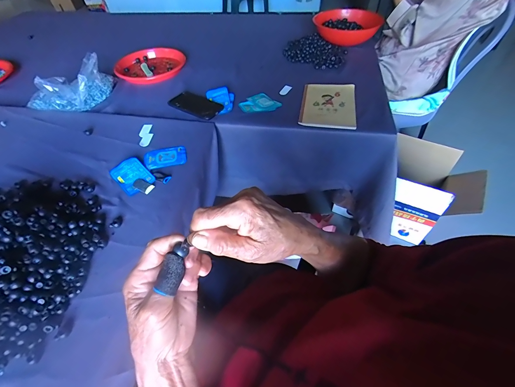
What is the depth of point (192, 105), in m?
0.758
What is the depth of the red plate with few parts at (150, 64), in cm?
91.5
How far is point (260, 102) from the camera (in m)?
0.751
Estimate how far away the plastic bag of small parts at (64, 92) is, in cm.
76.2
